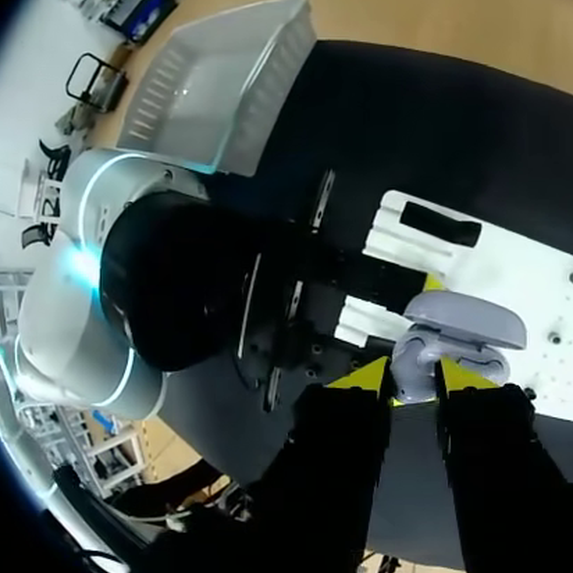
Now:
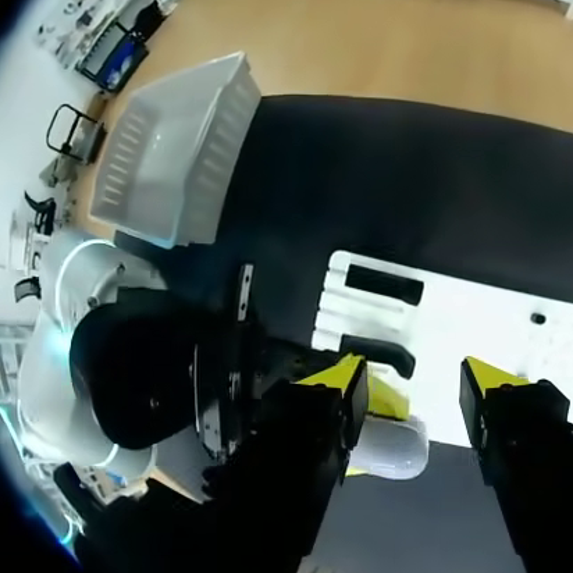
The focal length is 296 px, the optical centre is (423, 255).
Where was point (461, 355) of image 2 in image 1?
[502, 305]
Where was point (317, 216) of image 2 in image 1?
[371, 156]
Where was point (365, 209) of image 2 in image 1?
[421, 154]
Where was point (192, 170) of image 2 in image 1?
[245, 99]
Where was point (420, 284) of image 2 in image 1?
[478, 225]
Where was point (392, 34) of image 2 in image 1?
[434, 3]
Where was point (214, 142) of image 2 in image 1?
[269, 75]
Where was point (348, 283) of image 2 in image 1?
[403, 220]
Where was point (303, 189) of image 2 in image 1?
[358, 130]
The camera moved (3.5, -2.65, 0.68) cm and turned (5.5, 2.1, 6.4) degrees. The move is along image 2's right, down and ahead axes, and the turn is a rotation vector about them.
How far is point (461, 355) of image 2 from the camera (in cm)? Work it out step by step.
Match in image 1: (502, 305)
Lens distortion: small
With the camera's turn undone = (502, 305) rotated by (-5.5, -2.1, -6.4) degrees = (499, 325)
Shift in x = 499 - 461 = 38 px
Pixels from centre = 499 - 423 = 76 px
Depth = (focal length * move right - pixels from centre * move ahead) / shift = (296 * 3.5 - 76 * 0.68) / 38 = (1036 - 51.68) / 38 = 984.32 / 38 = 25.9 cm
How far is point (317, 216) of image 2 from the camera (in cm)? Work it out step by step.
Match in image 1: (371, 156)
Lens distortion: too large to triangulate
Estimated depth: about 28.6 cm
